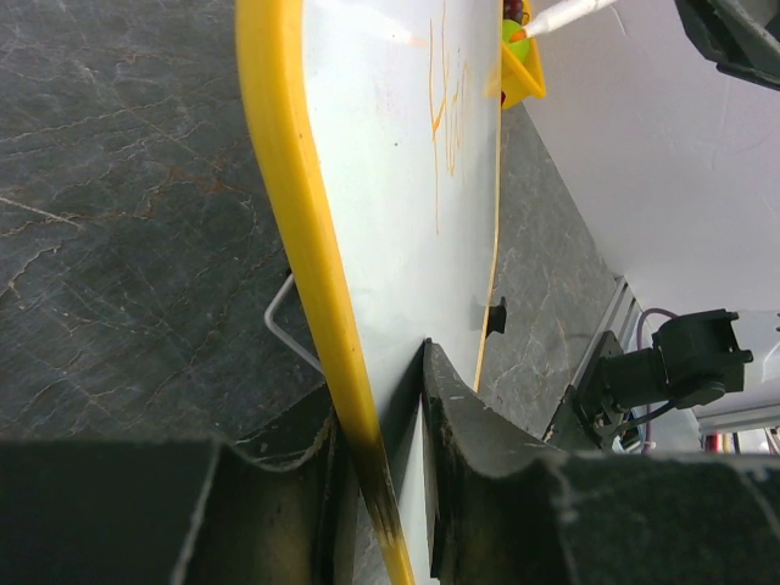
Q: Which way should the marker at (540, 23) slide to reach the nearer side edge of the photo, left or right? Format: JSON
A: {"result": "right"}
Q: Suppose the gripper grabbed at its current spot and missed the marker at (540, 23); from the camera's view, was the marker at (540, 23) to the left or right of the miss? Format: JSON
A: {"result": "right"}
